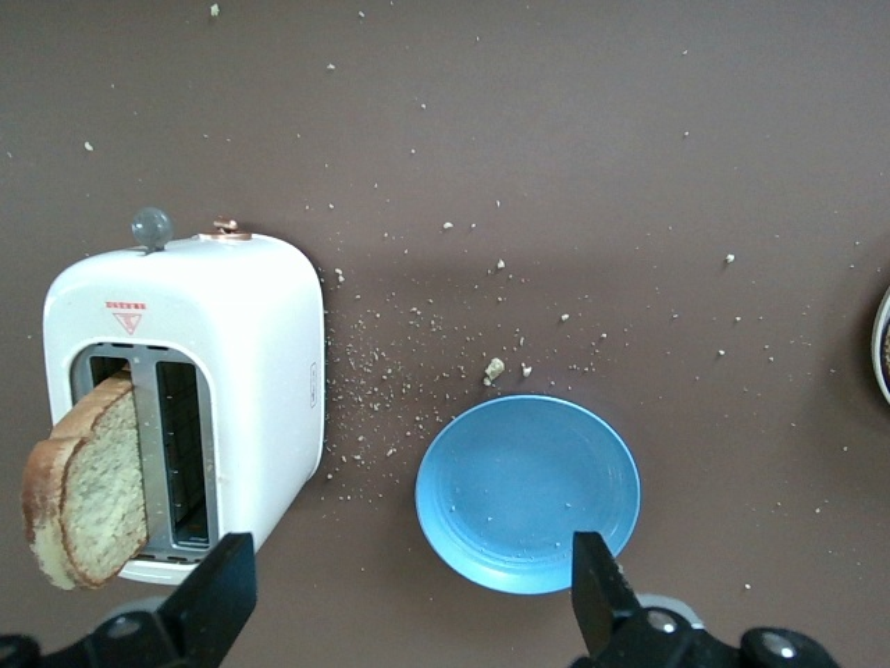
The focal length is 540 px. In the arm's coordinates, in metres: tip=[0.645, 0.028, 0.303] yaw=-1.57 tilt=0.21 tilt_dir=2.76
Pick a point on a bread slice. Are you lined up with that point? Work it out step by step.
Bread slice: at (81, 486)
Going straight down, the gripper lands at: (465, 311)
Offset right in the picture ≈ -0.196 m
Offset up in the picture ≈ -0.046 m
Picture right, in the arm's axes = (cos(yaw), sin(yaw)) = (cos(-1.57), sin(-1.57)) = (0.001, -1.000)
Picture up, in the arm's axes = (-sin(yaw), cos(yaw)) = (1.000, 0.001)
Move = offset right · picture right + offset up · picture up = -0.196 · (0.001, -1.000) + (-0.046) · (1.000, 0.001) = (-0.046, 0.196) m
Target = tip + move = (0.645, 0.028) + (-0.046, 0.196) = (0.599, 0.224) m
Length of the move = √((-0.046)² + 0.196²) = 0.201 m
Lined up (within 0.02 m)? 0.201 ≥ 0.02, so no
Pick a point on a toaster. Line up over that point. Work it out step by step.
Toaster: at (212, 316)
Going straight down, the gripper lands at: (465, 311)
Offset right in the picture ≈ -0.137 m
Offset up in the picture ≈ 0.035 m
Picture right, in the arm's axes = (cos(yaw), sin(yaw)) = (cos(-1.57), sin(-1.57)) = (0.001, -1.000)
Picture up, in the arm's axes = (-sin(yaw), cos(yaw)) = (1.000, 0.001)
Move = offset right · picture right + offset up · picture up = -0.137 · (0.001, -1.000) + 0.035 · (1.000, 0.001) = (0.035, 0.137) m
Target = tip + move = (0.645, 0.028) + (0.035, 0.137) = (0.680, 0.165) m
Length of the move = √(0.035² + 0.137²) = 0.141 m
Lined up before moving (within 0.02 m)? 0.141 ≥ 0.02, so no
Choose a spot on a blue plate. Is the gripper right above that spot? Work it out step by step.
Blue plate: at (526, 472)
Going straight down, the gripper lands at: (465, 311)
Offset right in the picture ≈ 0.055 m
Offset up in the picture ≈ -0.148 m
Picture right, in the arm's axes = (cos(yaw), sin(yaw)) = (cos(-1.57), sin(-1.57)) = (0.001, -1.000)
Picture up, in the arm's axes = (-sin(yaw), cos(yaw)) = (1.000, 0.001)
Move = offset right · picture right + offset up · picture up = 0.055 · (0.001, -1.000) + (-0.148) · (1.000, 0.001) = (-0.148, -0.055) m
Target = tip + move = (0.645, 0.028) + (-0.148, -0.055) = (0.497, -0.027) m
Length of the move = √((-0.148)² + (-0.055)²) = 0.158 m
Lined up (within 0.02 m)? 0.158 ≥ 0.02, so no
